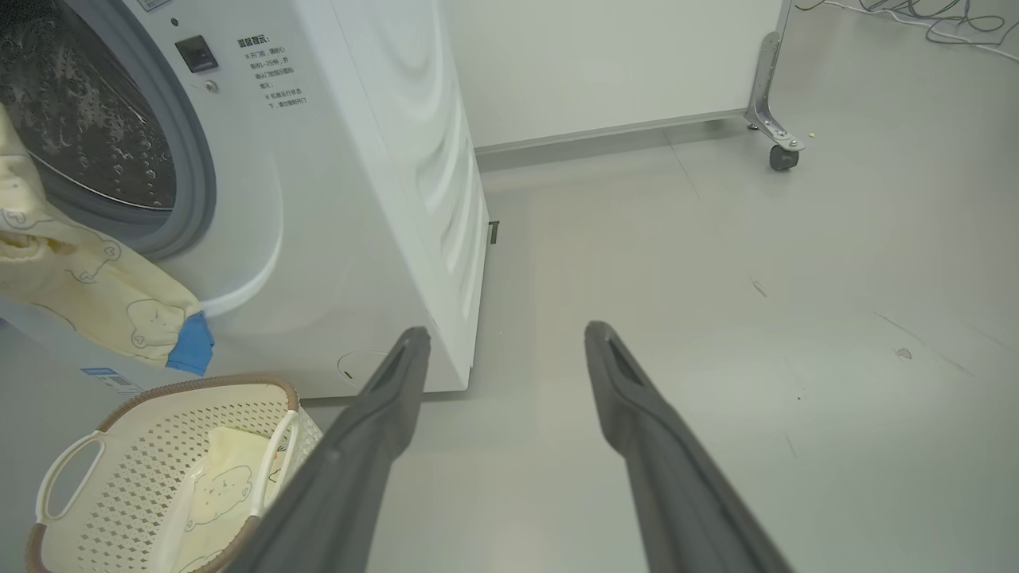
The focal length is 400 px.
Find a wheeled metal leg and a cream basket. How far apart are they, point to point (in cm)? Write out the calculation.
Wheeled metal leg: pixel (786, 148), depth ≈ 78.5 cm
Cream basket: pixel (97, 538), depth ≈ 42.3 cm
Difference in the image plane ≈ 117.0 cm
Depth difference = 78.5 - 42.3 = 36.2 cm
Distance = √(difference in the image plane² + depth difference²) = √(117.0² + 36.2²) = 122.5 cm
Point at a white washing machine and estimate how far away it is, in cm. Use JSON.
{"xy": [242, 126], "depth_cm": 30.1}
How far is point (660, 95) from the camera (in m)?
0.870
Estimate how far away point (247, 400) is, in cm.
49.9
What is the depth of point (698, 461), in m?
0.069
